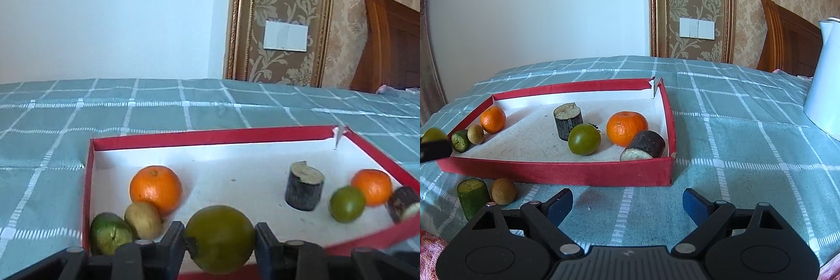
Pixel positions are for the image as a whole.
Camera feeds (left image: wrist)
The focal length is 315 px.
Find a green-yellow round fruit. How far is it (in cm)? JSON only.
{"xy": [220, 238], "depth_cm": 13.2}
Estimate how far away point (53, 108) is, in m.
0.468
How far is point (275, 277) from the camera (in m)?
0.099
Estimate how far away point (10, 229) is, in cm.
21.6
